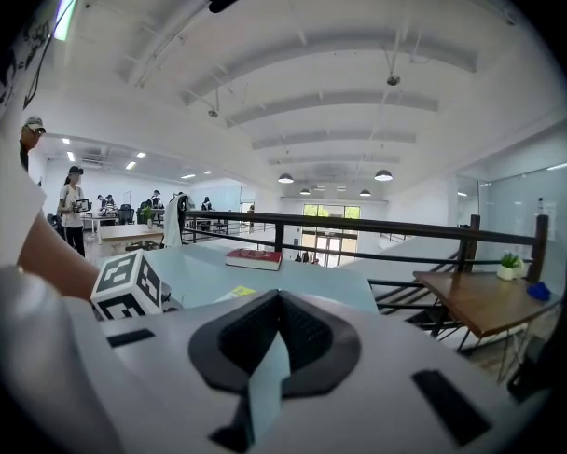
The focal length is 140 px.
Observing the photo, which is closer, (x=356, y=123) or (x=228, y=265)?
(x=228, y=265)

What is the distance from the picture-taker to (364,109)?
274.6cm

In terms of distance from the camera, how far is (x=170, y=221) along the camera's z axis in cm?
109.8

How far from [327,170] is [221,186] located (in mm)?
4875

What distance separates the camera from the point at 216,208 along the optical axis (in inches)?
223.83

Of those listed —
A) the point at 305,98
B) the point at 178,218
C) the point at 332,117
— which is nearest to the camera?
the point at 178,218

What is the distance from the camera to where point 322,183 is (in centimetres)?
653.8

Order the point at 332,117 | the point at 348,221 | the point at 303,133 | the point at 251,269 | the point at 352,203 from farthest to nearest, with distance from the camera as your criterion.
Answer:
the point at 352,203
the point at 303,133
the point at 332,117
the point at 348,221
the point at 251,269

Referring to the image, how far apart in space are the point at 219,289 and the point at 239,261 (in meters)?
0.217

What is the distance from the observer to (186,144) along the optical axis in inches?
113.76

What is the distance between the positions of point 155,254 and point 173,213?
534 millimetres

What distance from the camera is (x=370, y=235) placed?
19.613 ft

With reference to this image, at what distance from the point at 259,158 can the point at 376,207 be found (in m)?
5.760

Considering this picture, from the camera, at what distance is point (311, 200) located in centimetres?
660.5

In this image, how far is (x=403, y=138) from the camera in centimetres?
330.6

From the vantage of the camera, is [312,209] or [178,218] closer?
[178,218]

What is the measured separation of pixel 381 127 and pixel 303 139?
2.621m

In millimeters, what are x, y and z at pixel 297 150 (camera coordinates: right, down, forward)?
(538, -3076, 5220)

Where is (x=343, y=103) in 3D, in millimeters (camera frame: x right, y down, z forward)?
(1447, -2973, 2580)

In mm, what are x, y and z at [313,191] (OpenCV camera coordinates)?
(1492, -1749, 6730)

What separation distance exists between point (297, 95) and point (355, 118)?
1.853 metres

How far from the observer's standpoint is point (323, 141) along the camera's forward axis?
426.6 centimetres

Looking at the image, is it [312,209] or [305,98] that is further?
[312,209]
